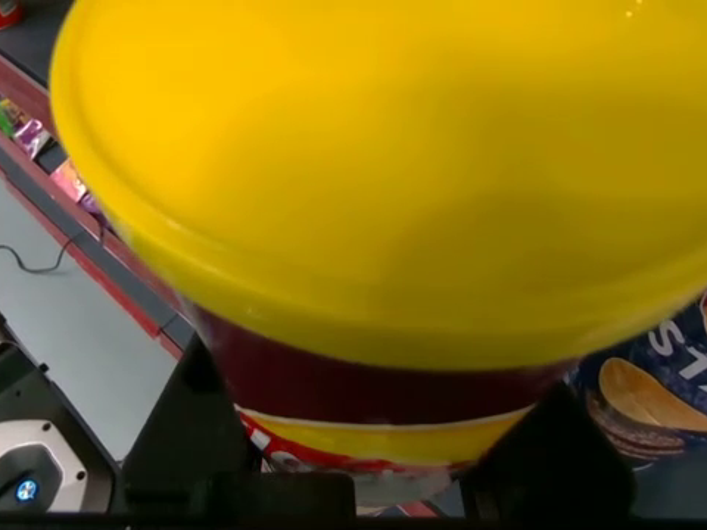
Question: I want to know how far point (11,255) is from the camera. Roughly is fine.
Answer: About 137 centimeters.

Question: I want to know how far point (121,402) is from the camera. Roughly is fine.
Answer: About 116 centimeters.

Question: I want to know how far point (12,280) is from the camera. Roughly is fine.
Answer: About 133 centimeters.

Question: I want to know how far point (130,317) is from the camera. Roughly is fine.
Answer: About 126 centimeters.

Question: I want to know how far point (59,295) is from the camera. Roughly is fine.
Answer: About 130 centimeters.

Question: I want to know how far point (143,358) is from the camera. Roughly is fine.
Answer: About 121 centimeters.

